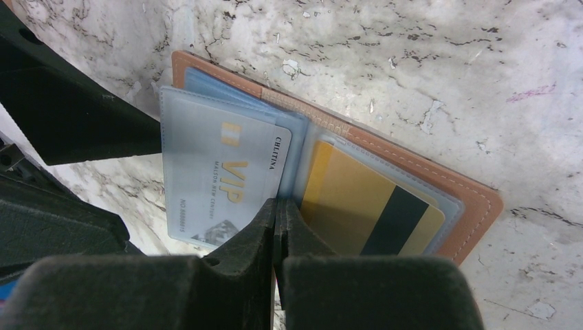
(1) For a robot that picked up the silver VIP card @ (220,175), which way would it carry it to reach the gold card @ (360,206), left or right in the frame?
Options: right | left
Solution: right
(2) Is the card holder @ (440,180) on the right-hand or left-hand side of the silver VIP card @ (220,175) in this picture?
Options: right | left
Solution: right
